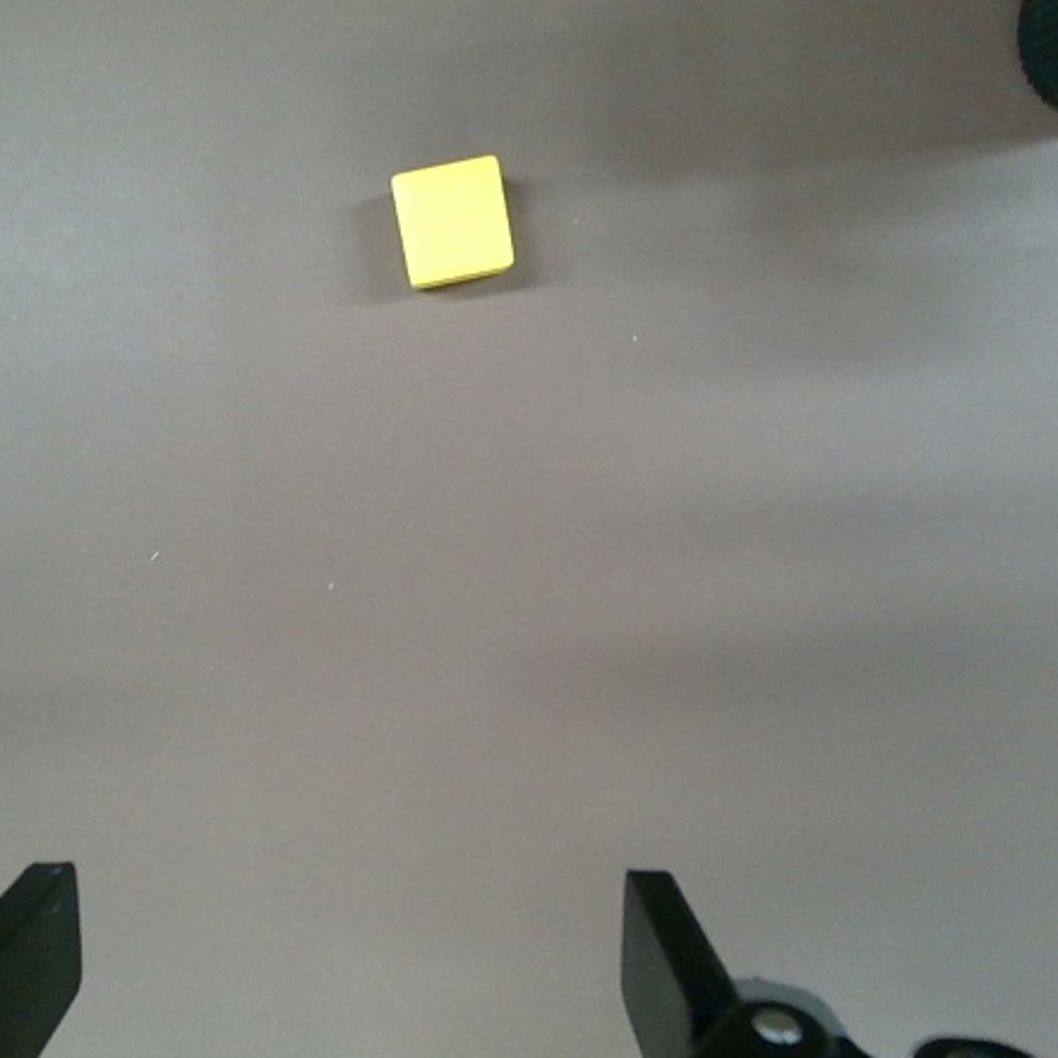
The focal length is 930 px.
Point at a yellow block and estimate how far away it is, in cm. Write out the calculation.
Pixel: (454, 229)
Edges: (443, 166), (465, 279)
Apparent span = √((465 - 443)² + (279 - 166)²) = 115 px
Real span ≈ 5.1 cm
Distance = focal length × real span / apparent span = 930 × 5.1 / 115 = 41.2 cm
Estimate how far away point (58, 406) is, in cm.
49.7
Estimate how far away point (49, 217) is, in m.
0.474
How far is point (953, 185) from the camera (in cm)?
46.4
